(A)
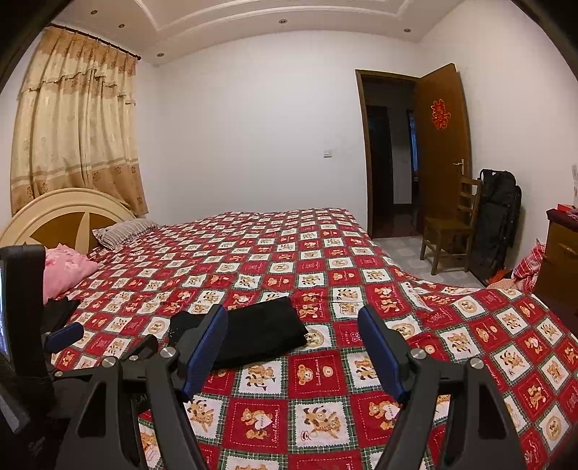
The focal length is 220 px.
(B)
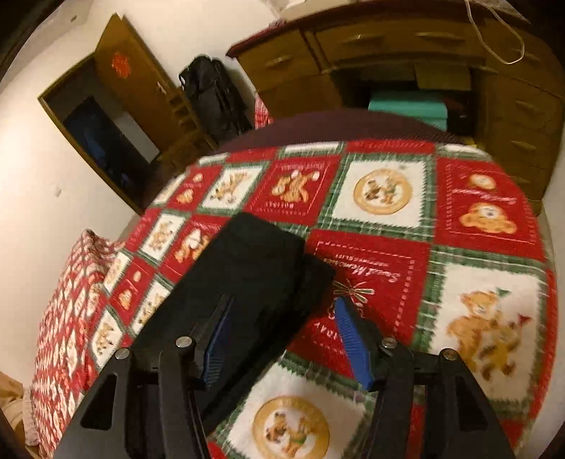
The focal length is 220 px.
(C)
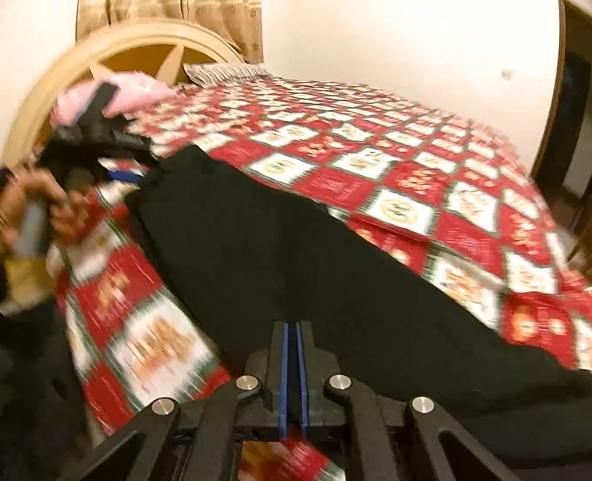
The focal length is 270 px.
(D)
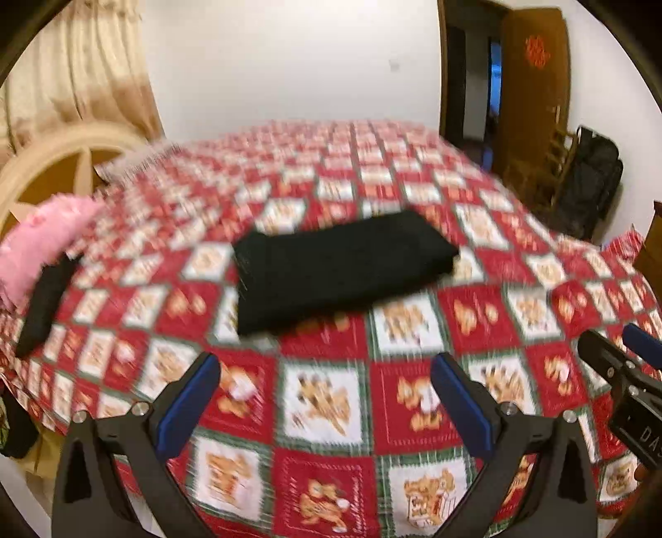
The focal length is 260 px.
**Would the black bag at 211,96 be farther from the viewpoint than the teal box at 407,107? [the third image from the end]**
yep

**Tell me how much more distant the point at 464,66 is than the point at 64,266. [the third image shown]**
around 117.3 cm

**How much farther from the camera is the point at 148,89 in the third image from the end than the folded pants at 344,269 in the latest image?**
102.9 cm

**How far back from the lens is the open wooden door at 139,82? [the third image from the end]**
around 127.0 cm

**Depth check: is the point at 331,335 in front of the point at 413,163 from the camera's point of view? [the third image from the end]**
yep

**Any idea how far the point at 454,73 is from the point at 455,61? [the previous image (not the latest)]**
around 10.1 cm

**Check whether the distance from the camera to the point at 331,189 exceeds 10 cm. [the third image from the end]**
yep

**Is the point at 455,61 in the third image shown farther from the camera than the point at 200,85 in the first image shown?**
nope

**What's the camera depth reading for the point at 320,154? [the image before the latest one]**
around 41.5 cm

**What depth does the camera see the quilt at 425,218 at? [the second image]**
around 14.2 cm

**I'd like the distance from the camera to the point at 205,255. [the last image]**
around 37.1 cm

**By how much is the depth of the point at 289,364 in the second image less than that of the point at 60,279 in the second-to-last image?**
8.6 cm

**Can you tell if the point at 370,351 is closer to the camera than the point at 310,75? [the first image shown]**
yep

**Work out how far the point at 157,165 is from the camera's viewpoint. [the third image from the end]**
around 296.3 cm

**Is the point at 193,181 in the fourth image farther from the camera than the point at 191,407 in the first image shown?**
yep

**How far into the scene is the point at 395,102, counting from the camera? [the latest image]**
around 163.9 cm

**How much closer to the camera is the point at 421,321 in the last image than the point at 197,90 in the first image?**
148.6 cm

